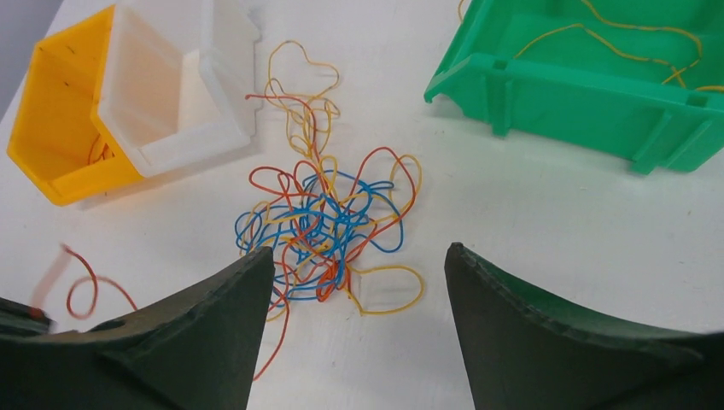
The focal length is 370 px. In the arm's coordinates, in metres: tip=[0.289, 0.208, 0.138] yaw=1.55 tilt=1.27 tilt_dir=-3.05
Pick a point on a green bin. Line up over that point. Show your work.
Green bin: at (598, 76)
Spot straight below the gripper: (419, 291)
Offset right in the picture ≈ 0.114 m
Offset up in the picture ≈ 0.087 m
Picture right, in the arm's axes = (cos(yaw), sin(yaw)) = (cos(1.55), sin(1.55)) = (0.021, 1.000)
Picture up, in the arm's axes = (-sin(yaw), cos(yaw)) = (-1.000, 0.021)
Move = offset right × picture right + offset up × picture up = 0.114 × (0.021, 1.000) + 0.087 × (-1.000, 0.021) = (-0.085, 0.116) m
New position = tip + move = (0.289, 0.208) + (-0.085, 0.116) = (0.204, 0.324) m
Distance to move = √((-0.085)² + 0.116²) = 0.144 m
Lined up before the move (within 0.02 m)? 0.144 ≥ 0.02, so no
